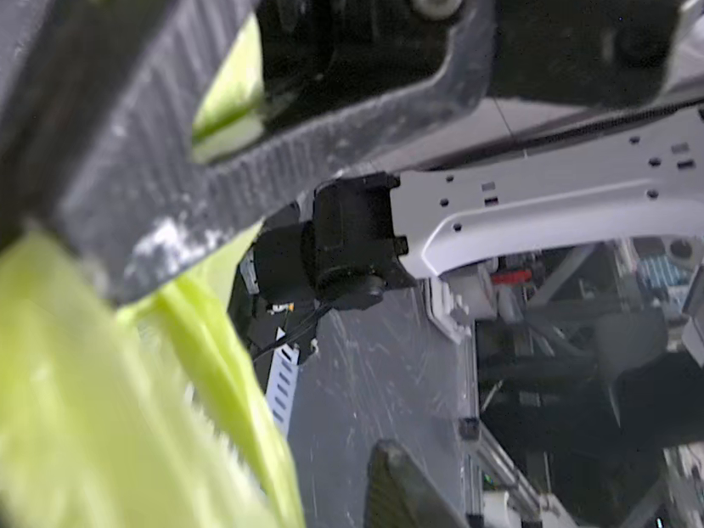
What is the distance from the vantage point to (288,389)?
0.54 m

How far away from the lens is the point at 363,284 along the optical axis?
1.426 ft

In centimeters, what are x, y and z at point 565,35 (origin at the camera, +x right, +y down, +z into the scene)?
(3.1, -3.3, 9.1)

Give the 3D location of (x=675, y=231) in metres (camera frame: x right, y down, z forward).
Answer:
(0.185, -0.023, 0.395)

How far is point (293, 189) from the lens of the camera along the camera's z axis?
0.07 meters

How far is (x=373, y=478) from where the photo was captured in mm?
102

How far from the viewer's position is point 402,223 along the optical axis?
42.3 centimetres

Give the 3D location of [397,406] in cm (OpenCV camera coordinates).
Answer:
(4.4, 15.1, 73.8)

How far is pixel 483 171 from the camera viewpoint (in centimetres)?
41.0

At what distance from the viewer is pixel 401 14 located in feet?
0.26

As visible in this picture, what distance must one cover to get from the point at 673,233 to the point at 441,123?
0.35 meters

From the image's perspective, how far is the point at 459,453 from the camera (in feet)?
2.91

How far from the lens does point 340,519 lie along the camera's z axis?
0.58m
